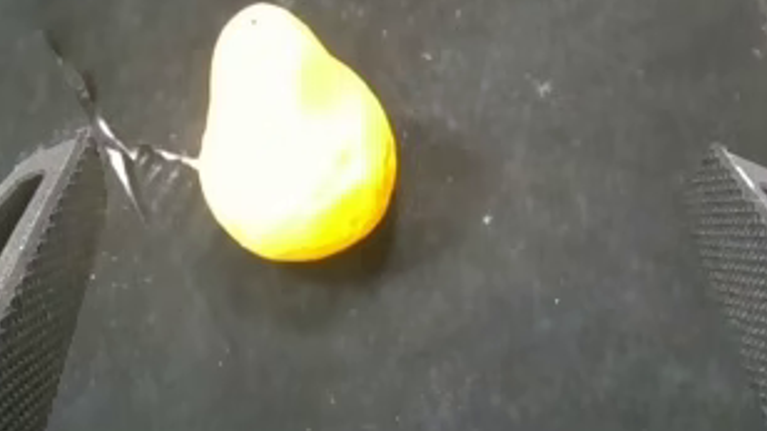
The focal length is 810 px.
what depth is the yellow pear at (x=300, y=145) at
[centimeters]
25.8
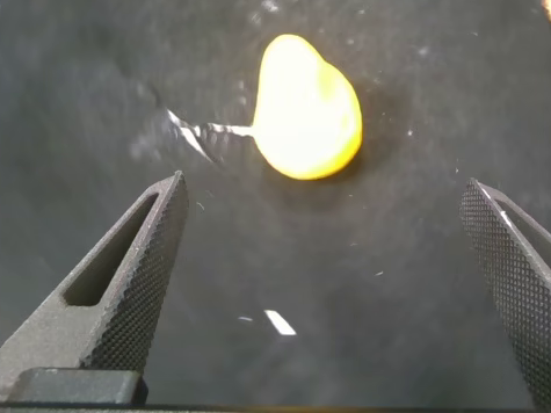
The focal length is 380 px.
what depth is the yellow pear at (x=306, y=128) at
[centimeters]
20.9
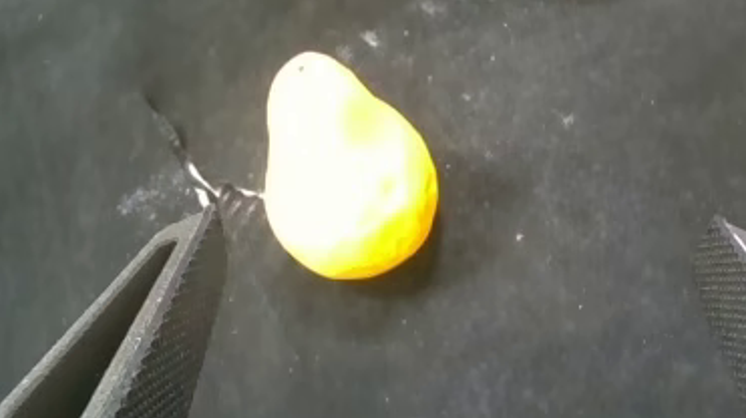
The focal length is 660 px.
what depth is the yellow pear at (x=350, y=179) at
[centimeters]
23.6
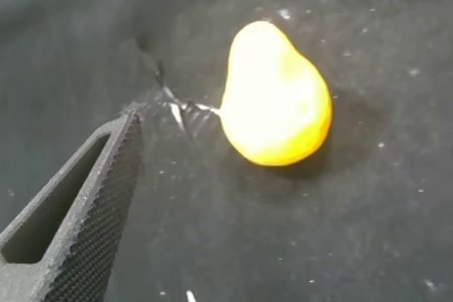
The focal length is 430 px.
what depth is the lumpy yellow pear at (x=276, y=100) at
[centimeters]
24.5
